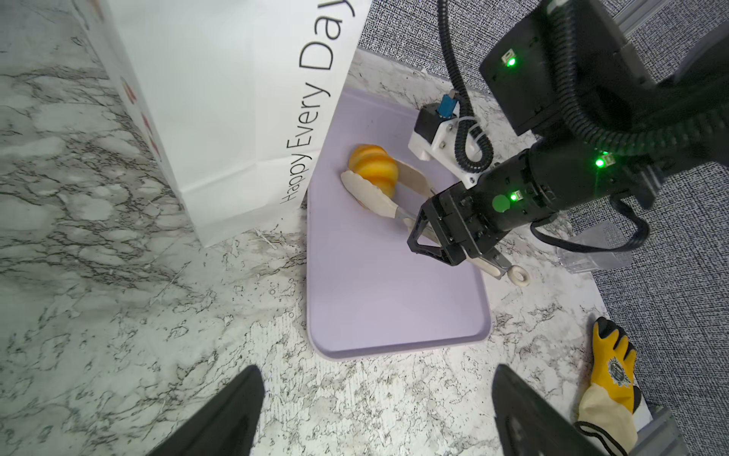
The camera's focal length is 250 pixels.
What do the fingertips have to move, sideways, up/down and forward/back, to reach the white paper bag at (x=229, y=73)?
Answer:
left: 2.8 inches, up: 3.8 inches, forward: 3.3 inches
Is the gripper more to the left than the lilac tray at (x=388, y=301) is? Answer yes or no.
Answer:
yes
How far in front of the tool tip does the lilac tray at (x=388, y=301) sit along the tool axis, ignoring sideways offset?
Answer:
7.6 inches
